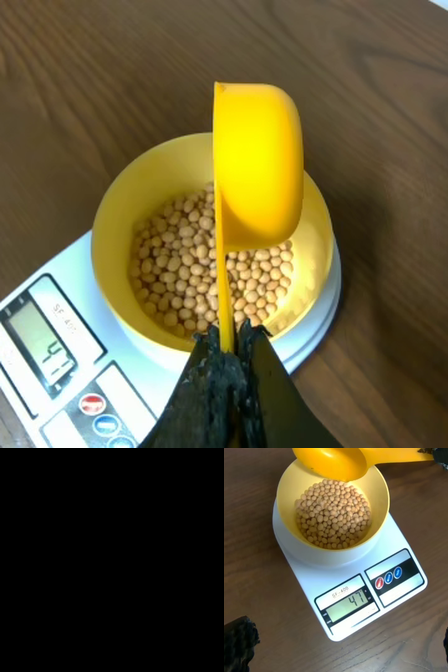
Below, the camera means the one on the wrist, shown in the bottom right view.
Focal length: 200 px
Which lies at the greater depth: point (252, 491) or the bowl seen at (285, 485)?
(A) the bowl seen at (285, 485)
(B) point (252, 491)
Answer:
B
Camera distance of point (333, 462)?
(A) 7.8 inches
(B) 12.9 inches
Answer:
A
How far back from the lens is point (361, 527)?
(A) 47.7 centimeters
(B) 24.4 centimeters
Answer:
B
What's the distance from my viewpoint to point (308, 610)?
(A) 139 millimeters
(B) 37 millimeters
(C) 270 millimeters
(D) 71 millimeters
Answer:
C
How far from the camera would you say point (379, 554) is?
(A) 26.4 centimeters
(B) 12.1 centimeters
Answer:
A
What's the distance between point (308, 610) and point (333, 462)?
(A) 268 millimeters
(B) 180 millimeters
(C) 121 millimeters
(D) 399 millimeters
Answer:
B
